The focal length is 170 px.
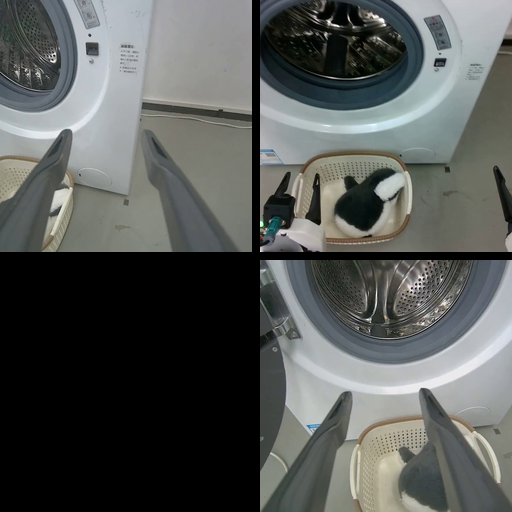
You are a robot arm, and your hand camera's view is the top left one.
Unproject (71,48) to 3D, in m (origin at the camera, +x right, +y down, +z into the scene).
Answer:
(-0.099, -0.142, 0.301)

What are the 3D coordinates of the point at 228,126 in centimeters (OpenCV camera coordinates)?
(49.8, 0.0, 90.7)

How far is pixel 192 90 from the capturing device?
0.884 meters

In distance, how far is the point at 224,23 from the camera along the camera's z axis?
694 mm

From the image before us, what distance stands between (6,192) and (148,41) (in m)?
0.633

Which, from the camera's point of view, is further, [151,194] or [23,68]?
[151,194]

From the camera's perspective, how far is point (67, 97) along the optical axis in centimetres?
37.6

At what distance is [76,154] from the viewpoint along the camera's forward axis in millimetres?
468

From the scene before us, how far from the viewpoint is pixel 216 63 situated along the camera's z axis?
2.588 feet

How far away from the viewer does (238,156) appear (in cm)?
76.5

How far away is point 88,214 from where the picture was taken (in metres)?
0.544

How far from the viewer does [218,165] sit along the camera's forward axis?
729 mm

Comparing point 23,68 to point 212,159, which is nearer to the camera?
point 23,68

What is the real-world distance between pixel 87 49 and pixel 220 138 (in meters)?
0.759

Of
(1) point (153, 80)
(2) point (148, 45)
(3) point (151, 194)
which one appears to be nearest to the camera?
(2) point (148, 45)

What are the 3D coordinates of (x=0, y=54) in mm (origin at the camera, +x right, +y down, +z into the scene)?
(-384, -223, 471)

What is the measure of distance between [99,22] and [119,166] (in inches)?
13.60

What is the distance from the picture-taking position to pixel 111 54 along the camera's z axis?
282mm

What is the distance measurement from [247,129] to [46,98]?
3.046 feet

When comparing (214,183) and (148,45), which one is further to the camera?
(214,183)

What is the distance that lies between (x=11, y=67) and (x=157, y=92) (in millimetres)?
681

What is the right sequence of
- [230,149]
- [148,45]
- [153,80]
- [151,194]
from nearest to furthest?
[148,45] → [151,194] → [230,149] → [153,80]

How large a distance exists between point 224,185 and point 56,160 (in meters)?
0.723
